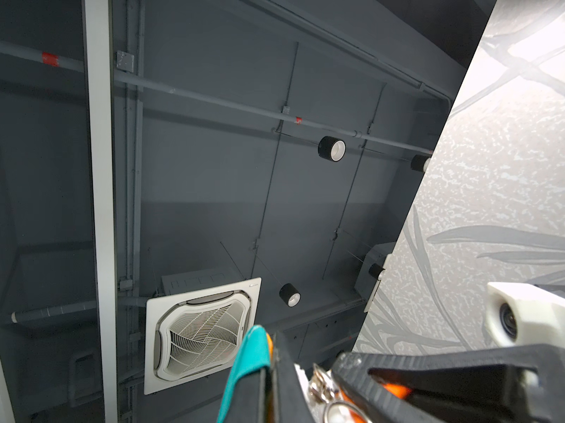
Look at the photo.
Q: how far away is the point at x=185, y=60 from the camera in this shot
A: 193.2 cm
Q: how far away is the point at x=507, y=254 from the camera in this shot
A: 53.7 cm
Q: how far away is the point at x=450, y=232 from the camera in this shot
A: 61.5 cm
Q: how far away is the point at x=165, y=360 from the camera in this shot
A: 186.9 cm
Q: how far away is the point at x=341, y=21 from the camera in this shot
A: 203.3 cm
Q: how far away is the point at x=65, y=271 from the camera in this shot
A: 202.0 cm
